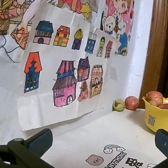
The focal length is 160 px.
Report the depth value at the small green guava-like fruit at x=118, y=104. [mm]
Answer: About 639 millimeters.
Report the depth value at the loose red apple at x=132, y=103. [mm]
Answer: About 677 millimeters.
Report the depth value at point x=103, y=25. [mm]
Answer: About 475 millimeters.
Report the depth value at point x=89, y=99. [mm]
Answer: About 481 millimeters.
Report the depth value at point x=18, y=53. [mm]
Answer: About 273 millimeters.
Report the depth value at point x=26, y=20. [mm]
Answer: About 267 millimeters.
